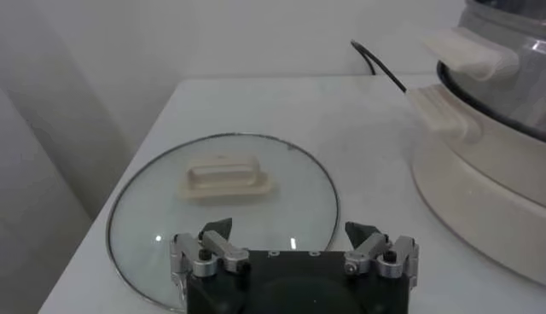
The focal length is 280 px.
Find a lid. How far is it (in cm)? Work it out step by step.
Location: (247, 177)
Endpoints: (110, 257), (323, 167)
Apparent size = √((323 − 110)² + (257 − 167)²) = 231 px
True size ≈ 28.0 cm
Depth = focal length × true size / apparent size = 280 × 28.0 / 231 = 33.9 cm
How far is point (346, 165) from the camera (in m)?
0.41
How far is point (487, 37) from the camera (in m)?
0.23
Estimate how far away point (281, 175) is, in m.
0.39
